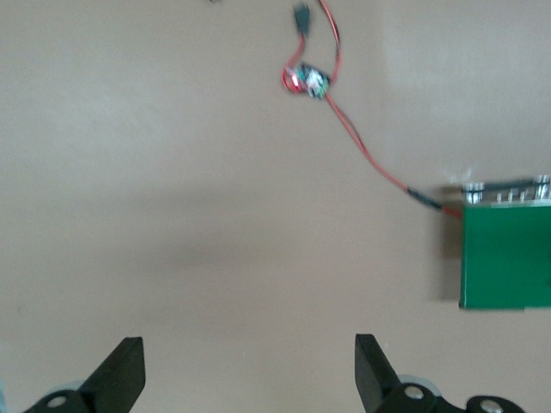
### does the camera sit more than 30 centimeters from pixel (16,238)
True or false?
true

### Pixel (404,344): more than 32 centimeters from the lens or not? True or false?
true

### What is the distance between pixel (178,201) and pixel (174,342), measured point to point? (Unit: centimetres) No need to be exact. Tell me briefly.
Close to 27 centimeters.

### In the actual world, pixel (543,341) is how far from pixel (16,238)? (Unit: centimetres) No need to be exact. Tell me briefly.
About 92 centimeters.

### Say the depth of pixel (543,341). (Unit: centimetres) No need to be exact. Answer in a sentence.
It's 57 centimeters away.

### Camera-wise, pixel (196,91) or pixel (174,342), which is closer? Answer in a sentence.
Pixel (196,91) is closer.

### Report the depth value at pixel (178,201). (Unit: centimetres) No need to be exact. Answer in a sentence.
It's about 60 centimeters away.

